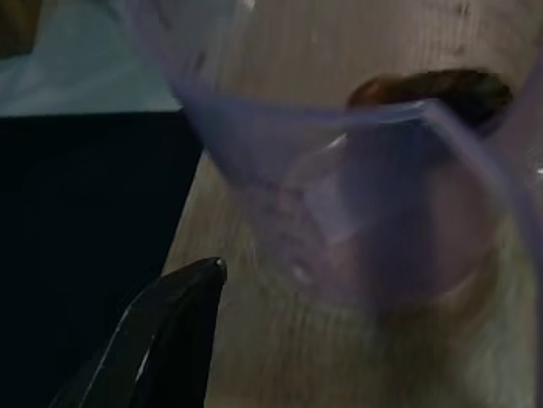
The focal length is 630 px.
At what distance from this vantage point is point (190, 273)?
0.101m

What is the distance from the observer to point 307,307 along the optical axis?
0.211 meters

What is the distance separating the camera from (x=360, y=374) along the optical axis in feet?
0.636

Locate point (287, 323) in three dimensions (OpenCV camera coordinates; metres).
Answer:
(0.006, 0.039, 0.209)

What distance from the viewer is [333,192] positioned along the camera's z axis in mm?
165

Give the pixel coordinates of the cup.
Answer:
(385, 97)

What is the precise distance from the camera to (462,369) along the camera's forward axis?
7.32 inches

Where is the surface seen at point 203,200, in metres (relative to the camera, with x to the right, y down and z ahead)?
(-0.025, -0.002, 0.243)

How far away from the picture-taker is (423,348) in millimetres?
193

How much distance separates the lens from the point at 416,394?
0.186 metres

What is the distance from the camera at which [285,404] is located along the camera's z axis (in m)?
0.194
